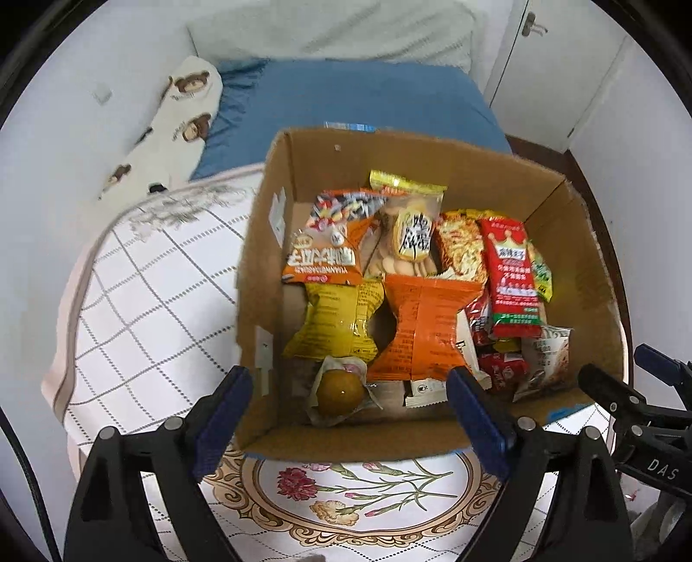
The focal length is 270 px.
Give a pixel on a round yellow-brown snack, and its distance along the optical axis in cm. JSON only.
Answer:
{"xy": [340, 391], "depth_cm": 20.1}

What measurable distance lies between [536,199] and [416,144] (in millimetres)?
184

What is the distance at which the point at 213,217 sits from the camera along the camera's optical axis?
0.890 feet

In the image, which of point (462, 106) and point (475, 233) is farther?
point (462, 106)

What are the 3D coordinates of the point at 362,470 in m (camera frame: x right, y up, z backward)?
(0.017, -0.173, -0.214)

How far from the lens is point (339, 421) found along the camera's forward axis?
8.34 inches

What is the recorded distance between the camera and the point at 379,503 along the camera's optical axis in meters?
0.21

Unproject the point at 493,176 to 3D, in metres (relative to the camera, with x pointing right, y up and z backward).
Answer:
(0.161, 0.126, -0.236)

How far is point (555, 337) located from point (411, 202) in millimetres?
205

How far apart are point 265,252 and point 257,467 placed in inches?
8.22

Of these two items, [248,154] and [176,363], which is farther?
[248,154]

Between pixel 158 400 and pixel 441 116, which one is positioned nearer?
pixel 158 400

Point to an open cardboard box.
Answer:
[580, 242]

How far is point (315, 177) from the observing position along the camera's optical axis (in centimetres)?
25.3

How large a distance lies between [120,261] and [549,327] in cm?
50.7

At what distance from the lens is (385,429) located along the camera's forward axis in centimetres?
19.2

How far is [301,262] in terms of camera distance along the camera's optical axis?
0.24 meters

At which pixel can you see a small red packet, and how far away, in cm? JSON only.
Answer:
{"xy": [504, 370], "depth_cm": 20.0}

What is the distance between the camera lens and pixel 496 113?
124.1 cm

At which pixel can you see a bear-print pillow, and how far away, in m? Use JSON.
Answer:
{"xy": [173, 117], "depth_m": 0.729}

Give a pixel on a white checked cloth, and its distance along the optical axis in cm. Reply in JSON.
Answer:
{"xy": [143, 311], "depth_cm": 23.1}

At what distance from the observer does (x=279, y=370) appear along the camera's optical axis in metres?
0.22
